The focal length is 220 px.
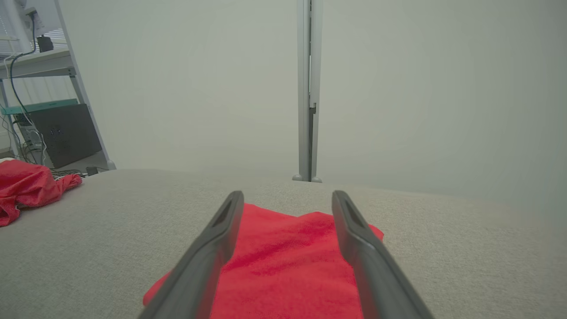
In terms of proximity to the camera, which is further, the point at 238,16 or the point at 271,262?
the point at 238,16

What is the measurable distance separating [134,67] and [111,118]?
0.284 m

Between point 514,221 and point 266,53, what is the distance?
0.717 meters

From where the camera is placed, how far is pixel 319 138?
2.423 feet

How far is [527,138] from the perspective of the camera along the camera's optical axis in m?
0.558

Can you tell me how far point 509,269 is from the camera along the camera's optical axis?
0.243 m

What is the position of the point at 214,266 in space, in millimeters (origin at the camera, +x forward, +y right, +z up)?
(72, -23, -30)

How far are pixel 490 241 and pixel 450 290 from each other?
5.28 inches

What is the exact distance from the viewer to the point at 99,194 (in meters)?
0.447

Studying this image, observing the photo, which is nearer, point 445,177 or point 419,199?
point 419,199

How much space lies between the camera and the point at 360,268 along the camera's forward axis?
0.240 ft

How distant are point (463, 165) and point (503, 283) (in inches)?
20.70

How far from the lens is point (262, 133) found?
2.616 feet

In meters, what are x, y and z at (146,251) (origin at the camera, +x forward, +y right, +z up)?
(0.282, -0.178, -0.096)

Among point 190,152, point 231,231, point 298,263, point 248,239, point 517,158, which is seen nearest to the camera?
point 231,231

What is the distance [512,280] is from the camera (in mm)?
228

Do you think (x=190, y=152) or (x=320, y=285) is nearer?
(x=320, y=285)

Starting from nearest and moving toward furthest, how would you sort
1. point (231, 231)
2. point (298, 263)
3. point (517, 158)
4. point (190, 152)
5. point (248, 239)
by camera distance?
1. point (231, 231)
2. point (298, 263)
3. point (248, 239)
4. point (517, 158)
5. point (190, 152)

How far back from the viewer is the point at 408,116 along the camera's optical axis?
0.631 m

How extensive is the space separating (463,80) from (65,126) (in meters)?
2.575

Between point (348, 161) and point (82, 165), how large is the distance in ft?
6.928

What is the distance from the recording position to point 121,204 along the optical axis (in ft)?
1.305

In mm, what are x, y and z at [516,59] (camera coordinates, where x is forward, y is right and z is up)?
(508, 577, 293)
